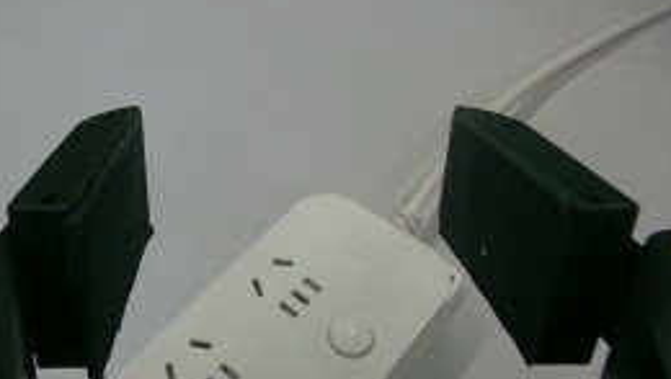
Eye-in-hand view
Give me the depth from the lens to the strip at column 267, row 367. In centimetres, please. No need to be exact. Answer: 18 cm or so.
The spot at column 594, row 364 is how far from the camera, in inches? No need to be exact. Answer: 8 in.
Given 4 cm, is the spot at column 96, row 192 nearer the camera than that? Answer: nope
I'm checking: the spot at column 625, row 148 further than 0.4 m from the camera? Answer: nope
